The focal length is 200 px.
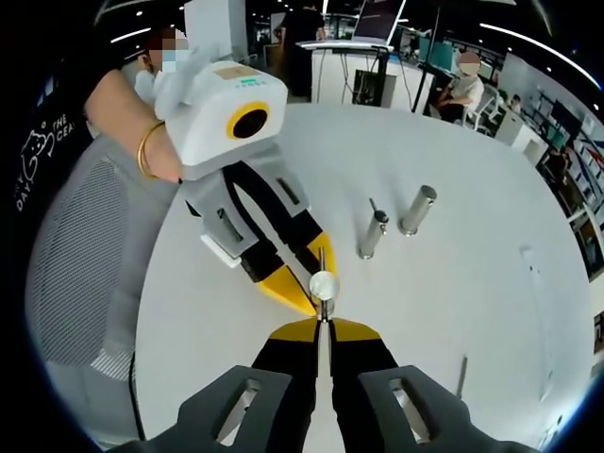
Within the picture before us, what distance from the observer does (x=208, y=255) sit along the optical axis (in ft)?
0.67

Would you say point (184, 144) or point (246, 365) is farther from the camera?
point (246, 365)

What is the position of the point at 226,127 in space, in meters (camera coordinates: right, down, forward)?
(-0.046, -0.055, 0.089)

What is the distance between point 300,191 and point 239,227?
5.9cm

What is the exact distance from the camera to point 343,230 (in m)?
0.22

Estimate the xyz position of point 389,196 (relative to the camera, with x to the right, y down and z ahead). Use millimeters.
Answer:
(101, -46, 254)

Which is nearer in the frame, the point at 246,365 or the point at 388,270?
the point at 246,365

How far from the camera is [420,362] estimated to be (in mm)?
140

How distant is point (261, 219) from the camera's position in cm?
23.1

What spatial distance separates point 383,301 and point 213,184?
0.18 meters

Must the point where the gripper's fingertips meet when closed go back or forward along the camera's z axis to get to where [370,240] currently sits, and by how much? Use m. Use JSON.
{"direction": "forward", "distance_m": 0.051}

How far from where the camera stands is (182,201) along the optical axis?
249 millimetres

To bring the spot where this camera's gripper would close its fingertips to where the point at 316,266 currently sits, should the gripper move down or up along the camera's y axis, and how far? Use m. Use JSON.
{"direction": "up", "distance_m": 0.035}

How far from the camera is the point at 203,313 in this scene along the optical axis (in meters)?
0.17

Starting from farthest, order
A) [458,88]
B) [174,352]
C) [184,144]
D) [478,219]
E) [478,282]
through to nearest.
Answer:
[458,88] > [478,219] > [478,282] > [174,352] > [184,144]

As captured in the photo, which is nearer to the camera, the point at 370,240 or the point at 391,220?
the point at 370,240

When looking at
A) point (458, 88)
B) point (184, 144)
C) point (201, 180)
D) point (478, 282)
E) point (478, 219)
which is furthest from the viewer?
point (458, 88)

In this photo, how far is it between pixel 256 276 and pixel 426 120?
22.43 inches

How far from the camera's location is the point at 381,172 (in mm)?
283

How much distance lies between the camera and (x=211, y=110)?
0.241 feet

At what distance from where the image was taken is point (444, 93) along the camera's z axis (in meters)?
1.46

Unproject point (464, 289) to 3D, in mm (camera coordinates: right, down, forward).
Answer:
(177, 68, 179)

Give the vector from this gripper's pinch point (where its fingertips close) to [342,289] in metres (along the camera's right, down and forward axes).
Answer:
(0.023, -0.006, 0.060)

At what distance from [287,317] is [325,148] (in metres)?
0.26

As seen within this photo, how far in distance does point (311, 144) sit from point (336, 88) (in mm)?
1700

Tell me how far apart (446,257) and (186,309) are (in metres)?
0.30

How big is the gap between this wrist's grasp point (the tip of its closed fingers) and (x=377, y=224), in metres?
0.09
